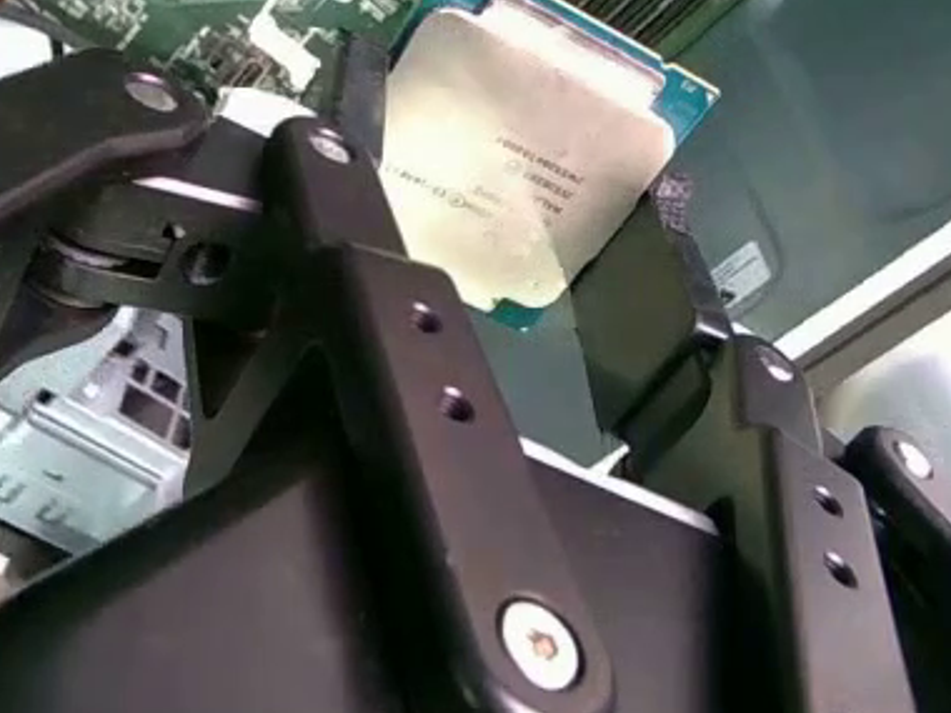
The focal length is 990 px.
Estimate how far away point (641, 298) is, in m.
0.141
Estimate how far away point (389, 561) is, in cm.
6.7
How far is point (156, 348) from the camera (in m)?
0.362
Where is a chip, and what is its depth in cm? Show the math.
Pixel: (536, 141)
Edges: (387, 78), (626, 214)
Span in pixels = sqrt((626 - 387)^2 + (214 - 78)^2) = 275 px
Actual span ≈ 4.2 cm
Depth = focal length * actual span / span in pixels = 990 * 4.2 / 275 = 15.1 cm
